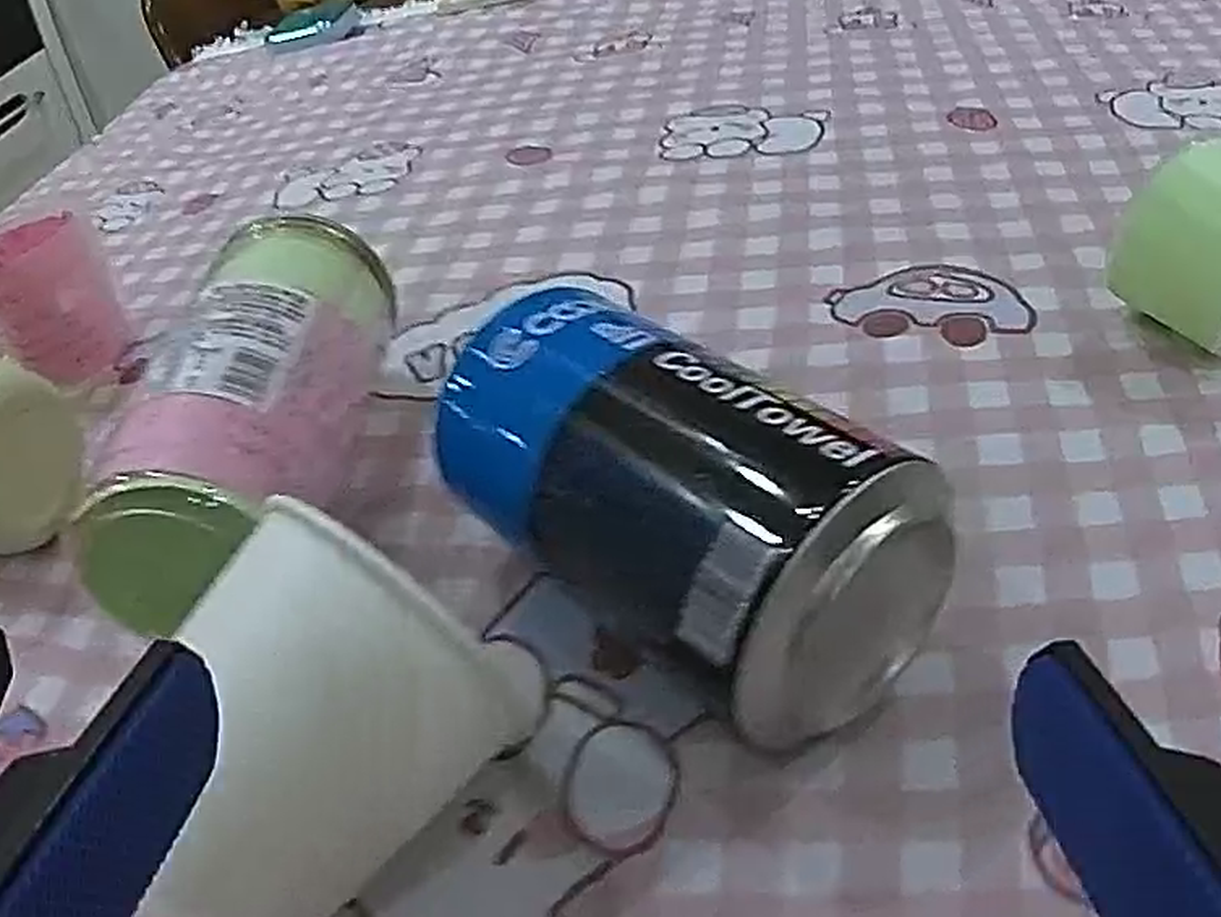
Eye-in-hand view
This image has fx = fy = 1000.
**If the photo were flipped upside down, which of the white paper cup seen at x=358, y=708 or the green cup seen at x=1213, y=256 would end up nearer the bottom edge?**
the green cup

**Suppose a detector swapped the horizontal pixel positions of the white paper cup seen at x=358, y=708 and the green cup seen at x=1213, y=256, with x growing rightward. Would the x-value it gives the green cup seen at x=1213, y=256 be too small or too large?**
too small

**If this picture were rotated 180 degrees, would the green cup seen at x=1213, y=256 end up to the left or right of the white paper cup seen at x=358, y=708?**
left

